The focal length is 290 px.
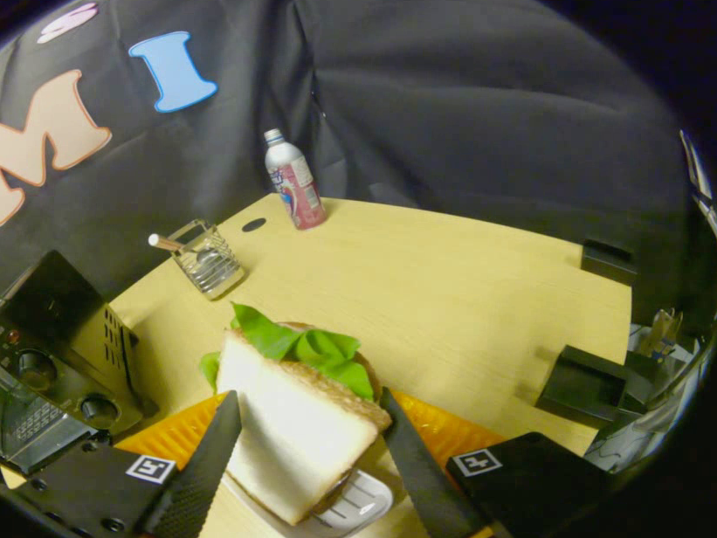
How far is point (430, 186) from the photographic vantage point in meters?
0.828

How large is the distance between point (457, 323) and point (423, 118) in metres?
0.681

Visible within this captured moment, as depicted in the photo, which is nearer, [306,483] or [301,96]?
[306,483]

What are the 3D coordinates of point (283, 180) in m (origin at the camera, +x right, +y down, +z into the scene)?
(-0.115, -0.164, 0.426)

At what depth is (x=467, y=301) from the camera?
261 millimetres

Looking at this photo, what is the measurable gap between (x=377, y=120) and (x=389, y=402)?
0.860 metres

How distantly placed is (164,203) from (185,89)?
1.163ft

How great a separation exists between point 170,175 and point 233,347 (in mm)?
632

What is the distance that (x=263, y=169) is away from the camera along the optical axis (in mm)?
721

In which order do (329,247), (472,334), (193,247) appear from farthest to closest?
(329,247), (193,247), (472,334)

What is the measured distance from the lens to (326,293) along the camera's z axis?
31.4 centimetres

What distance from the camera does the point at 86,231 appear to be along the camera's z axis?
1.362 ft

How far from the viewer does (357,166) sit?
3.058 feet

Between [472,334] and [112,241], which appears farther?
[112,241]

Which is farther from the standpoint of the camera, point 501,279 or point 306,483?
point 501,279

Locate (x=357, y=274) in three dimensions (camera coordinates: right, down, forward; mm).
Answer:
(-1, 7, 329)

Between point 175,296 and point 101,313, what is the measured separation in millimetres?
160

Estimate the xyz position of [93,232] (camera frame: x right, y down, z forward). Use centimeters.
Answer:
(-58.3, -10.9, 43.3)

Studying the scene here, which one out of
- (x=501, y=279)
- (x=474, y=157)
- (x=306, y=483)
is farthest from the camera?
(x=474, y=157)

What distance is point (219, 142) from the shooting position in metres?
0.604

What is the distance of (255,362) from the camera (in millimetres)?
124

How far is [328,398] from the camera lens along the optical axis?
101 millimetres

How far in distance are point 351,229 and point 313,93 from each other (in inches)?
28.27
